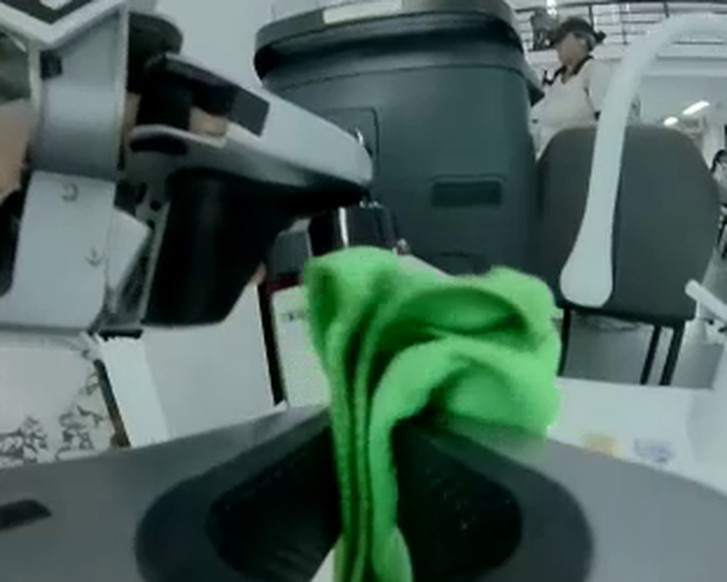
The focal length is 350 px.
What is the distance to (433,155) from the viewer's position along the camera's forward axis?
0.534m

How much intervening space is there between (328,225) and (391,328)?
7.4 cm

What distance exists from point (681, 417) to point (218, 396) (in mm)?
656

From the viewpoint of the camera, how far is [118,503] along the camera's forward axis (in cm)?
5.3

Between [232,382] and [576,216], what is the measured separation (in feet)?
2.468

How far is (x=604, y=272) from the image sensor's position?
17.3 centimetres

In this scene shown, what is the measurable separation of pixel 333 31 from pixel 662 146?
0.632 metres

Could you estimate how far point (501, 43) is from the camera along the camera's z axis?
18.36 inches

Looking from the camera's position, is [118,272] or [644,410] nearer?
[118,272]

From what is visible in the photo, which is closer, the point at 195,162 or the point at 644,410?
the point at 195,162

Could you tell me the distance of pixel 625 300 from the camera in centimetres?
67.5

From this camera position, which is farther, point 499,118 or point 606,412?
point 499,118

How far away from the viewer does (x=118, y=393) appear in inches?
23.22

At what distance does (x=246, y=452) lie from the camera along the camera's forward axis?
7.7cm

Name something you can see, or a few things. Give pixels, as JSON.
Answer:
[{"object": "bunched green cloth", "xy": [419, 344]}]

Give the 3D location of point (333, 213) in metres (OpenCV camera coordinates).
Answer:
(-0.014, -0.034, 0.154)

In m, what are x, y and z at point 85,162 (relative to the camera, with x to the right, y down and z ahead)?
(-0.087, -0.037, 0.089)

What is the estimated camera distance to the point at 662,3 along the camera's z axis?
9.585 feet
